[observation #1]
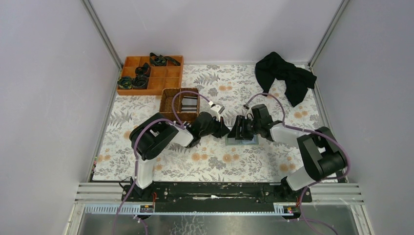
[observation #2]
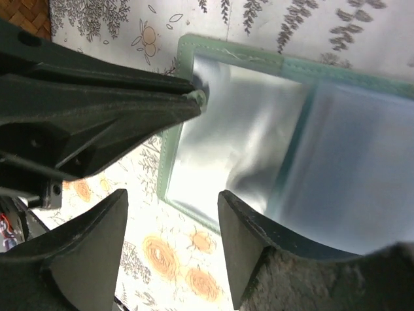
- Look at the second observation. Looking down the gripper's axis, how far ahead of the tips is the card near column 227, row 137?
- 25 millimetres
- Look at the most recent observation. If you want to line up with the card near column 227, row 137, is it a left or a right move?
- right
